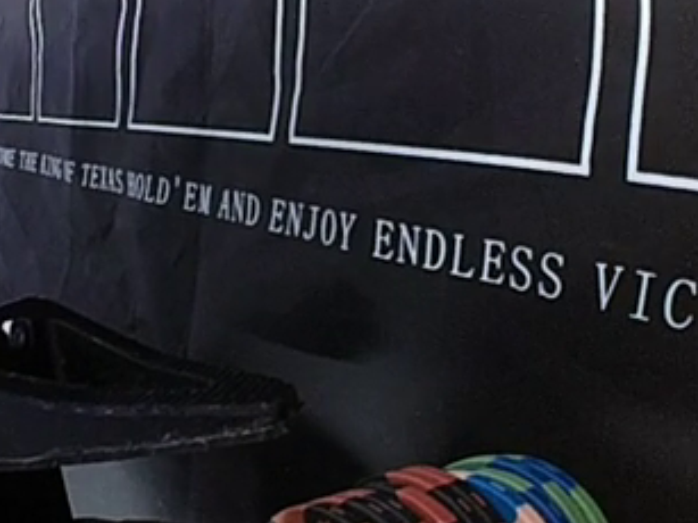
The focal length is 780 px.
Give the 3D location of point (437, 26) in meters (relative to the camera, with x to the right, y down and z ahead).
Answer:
(0.016, -0.041, 0.132)

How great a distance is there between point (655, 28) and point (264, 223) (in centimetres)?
9.6

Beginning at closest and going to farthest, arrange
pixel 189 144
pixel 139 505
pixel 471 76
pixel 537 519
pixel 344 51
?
pixel 537 519
pixel 471 76
pixel 344 51
pixel 189 144
pixel 139 505

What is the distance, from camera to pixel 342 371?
15.3cm

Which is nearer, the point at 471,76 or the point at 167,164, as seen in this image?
the point at 471,76

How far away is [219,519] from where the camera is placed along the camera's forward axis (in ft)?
0.611

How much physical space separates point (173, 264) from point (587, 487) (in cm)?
12.4

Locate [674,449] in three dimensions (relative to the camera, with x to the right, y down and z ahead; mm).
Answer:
(47, 27, 104)

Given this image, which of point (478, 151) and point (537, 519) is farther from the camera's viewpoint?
point (478, 151)

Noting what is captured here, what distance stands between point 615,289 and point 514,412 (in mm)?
27

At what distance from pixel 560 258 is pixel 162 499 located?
14.0cm

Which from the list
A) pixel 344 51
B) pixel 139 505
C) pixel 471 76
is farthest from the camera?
pixel 139 505

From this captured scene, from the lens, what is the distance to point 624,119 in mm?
108

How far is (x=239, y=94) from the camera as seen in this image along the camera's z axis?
176mm

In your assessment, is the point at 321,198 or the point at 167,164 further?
the point at 167,164

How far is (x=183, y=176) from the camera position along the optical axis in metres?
0.195

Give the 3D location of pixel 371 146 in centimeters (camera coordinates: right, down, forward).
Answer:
(0.4, -2.1, 14.5)

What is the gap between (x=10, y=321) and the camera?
0.501ft

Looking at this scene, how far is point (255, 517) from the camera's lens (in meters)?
0.175

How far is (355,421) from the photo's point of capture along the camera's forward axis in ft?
0.495

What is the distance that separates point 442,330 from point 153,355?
0.191 feet

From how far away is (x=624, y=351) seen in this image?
4.31 inches
